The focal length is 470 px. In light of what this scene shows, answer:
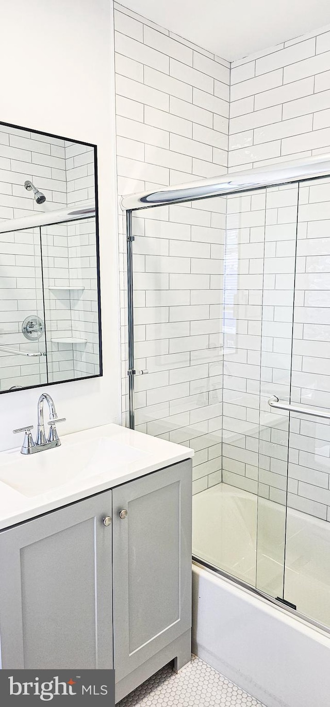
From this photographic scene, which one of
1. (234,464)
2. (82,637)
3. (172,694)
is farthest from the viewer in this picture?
(234,464)

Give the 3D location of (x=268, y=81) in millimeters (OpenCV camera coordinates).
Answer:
(526, -1383, 2402)

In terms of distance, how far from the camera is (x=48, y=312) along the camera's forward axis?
1.81 m

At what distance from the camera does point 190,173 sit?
2389mm

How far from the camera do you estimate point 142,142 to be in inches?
83.2

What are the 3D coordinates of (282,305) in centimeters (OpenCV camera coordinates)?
(44, -18, 179)

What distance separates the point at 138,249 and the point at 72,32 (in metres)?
0.86

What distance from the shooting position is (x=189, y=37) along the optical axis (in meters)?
2.26

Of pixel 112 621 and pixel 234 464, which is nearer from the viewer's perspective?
pixel 112 621

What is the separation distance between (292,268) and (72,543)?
1204mm

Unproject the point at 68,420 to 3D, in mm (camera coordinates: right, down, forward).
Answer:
(-400, 277, 1951)

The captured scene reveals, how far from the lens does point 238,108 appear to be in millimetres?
2559

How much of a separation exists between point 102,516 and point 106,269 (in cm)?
103

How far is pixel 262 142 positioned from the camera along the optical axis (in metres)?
2.48

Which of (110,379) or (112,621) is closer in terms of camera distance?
(112,621)

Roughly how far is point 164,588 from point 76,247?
134cm

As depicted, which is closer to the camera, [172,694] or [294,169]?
[294,169]

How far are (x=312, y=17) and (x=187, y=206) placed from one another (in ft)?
3.36

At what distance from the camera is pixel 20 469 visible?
5.37ft

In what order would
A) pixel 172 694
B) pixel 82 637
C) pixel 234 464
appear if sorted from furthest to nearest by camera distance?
1. pixel 234 464
2. pixel 172 694
3. pixel 82 637

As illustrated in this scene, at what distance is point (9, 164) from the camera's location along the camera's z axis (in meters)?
1.63

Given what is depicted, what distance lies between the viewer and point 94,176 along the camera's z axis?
6.33 ft

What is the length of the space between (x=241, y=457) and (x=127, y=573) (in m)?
0.72
